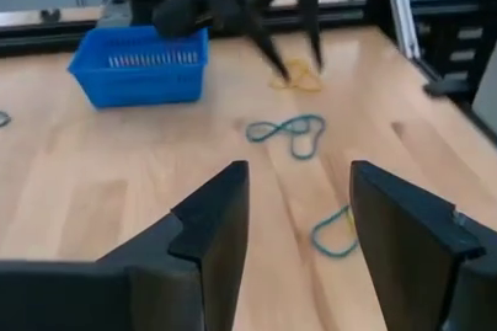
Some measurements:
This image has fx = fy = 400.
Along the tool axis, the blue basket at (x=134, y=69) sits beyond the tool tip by 33.1 centimetres.
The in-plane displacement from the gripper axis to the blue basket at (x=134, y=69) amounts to 15.5 centimetres left and 4.6 centimetres down.
